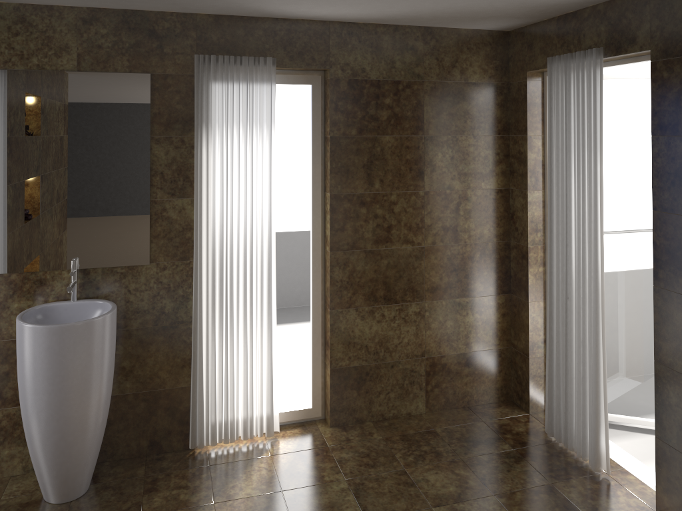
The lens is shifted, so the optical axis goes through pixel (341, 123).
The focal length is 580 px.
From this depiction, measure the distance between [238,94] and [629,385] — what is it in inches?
118

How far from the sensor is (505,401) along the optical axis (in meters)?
3.86

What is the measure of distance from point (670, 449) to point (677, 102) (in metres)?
1.60

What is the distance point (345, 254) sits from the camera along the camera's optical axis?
3.56 m

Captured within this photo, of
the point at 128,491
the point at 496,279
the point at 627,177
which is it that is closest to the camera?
the point at 128,491

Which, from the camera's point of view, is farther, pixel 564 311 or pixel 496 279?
pixel 496 279

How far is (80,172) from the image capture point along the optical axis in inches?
124

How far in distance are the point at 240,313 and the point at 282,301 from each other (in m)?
2.77

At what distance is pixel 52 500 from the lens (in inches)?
110

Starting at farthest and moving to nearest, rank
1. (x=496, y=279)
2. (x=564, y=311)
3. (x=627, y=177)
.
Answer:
1. (x=496, y=279)
2. (x=627, y=177)
3. (x=564, y=311)

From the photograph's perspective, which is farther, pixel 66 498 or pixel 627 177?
pixel 627 177

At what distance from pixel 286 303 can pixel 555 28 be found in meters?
4.04

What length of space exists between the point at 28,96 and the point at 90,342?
1.32m

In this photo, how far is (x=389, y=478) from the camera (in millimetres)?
2996

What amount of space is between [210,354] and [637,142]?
2873 millimetres

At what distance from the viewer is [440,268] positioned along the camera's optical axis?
12.3ft

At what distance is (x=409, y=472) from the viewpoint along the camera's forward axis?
10.0 ft

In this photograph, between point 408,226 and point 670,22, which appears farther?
point 408,226

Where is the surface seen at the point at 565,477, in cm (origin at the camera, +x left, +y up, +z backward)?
(-117, -185, -301)

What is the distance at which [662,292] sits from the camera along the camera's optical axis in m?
2.70

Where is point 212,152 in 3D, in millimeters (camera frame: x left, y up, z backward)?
(737, -169, -3308)

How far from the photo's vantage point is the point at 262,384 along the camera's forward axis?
3.36 m

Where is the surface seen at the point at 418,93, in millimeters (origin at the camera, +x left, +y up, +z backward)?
(-502, 193, -3727)
